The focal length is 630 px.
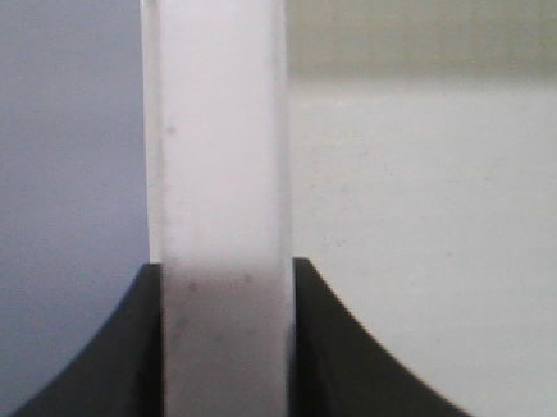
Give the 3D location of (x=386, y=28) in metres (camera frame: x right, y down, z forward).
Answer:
(0.052, -0.087, 0.305)

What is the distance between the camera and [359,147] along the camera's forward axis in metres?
0.318

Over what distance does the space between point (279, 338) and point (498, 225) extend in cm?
24.3

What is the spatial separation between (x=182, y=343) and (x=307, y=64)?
248 mm

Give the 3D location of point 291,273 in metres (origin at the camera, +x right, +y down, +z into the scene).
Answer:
(0.002, 0.010, 0.096)

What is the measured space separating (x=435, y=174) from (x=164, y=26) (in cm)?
23.6

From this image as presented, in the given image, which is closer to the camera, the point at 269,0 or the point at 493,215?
the point at 269,0

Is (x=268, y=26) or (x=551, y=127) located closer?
(x=268, y=26)

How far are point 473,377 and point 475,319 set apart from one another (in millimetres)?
36

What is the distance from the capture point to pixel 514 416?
346 mm

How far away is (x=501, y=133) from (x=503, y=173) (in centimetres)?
1.9

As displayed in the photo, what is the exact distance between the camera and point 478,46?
1.031 ft

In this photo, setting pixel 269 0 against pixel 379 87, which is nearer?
pixel 269 0

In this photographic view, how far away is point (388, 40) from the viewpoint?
30.5 centimetres

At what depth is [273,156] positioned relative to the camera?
0.291ft

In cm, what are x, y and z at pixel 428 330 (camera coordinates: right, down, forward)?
(7.0, 5.7, 31.3)

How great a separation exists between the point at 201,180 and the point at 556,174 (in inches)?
10.87

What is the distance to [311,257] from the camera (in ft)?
1.084

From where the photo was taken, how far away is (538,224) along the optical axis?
12.50 inches

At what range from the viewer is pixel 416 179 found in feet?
0.991

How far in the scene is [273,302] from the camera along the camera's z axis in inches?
3.55
